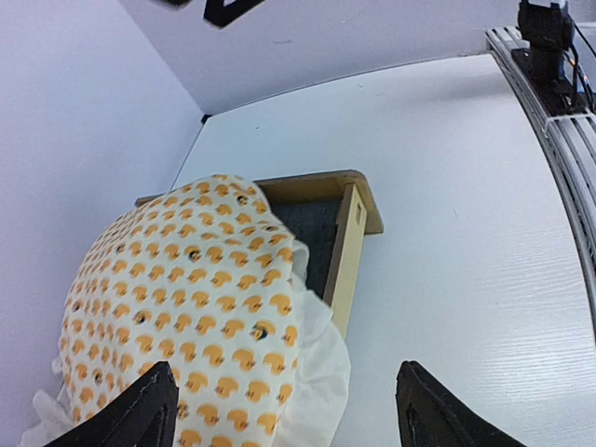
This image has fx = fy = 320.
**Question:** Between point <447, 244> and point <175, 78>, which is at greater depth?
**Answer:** point <175, 78>

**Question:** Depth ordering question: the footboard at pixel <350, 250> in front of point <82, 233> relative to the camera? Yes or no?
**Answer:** yes

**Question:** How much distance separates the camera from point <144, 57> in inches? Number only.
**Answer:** 25.4

